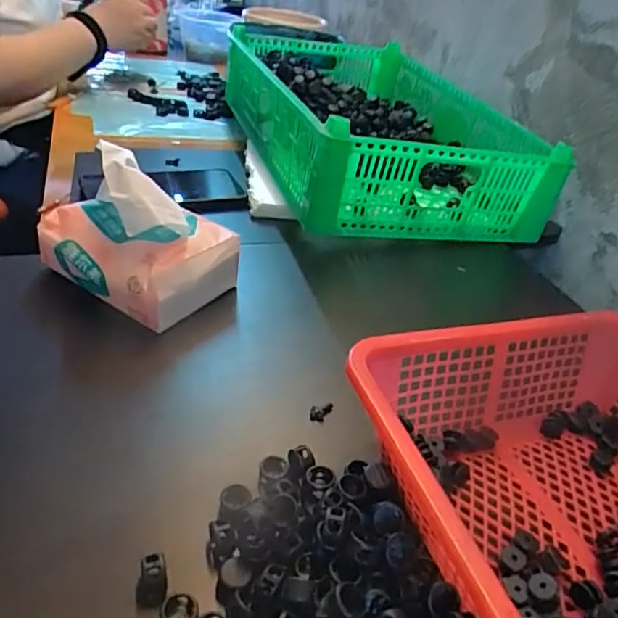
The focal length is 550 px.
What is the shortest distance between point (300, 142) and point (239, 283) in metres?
0.18

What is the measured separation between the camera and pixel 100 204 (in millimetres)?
444

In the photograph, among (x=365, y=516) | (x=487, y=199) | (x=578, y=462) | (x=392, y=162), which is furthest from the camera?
(x=487, y=199)

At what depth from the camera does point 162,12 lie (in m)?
1.08

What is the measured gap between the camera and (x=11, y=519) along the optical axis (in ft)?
0.93

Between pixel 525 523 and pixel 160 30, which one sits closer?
pixel 525 523

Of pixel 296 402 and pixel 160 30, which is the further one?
pixel 160 30

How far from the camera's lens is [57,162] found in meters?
0.73

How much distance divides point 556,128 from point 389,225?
0.29 meters

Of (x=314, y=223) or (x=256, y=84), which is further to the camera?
(x=256, y=84)

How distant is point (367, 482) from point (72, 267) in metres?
0.28

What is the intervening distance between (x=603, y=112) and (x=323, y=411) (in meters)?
0.49

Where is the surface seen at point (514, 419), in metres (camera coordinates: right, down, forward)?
(0.141, 0.076, 0.377)

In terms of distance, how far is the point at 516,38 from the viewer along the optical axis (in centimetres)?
74.3

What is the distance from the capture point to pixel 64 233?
0.44m

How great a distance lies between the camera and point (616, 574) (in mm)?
281

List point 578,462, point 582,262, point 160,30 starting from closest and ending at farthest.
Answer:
point 578,462 → point 582,262 → point 160,30

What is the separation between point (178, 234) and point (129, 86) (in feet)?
1.94

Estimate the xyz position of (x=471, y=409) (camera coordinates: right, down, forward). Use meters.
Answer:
(0.107, 0.066, 0.360)

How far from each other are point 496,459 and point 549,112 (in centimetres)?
53.0

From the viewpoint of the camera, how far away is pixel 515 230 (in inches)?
24.49

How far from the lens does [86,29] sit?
788mm

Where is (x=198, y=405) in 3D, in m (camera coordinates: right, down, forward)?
(-0.073, 0.063, 0.362)
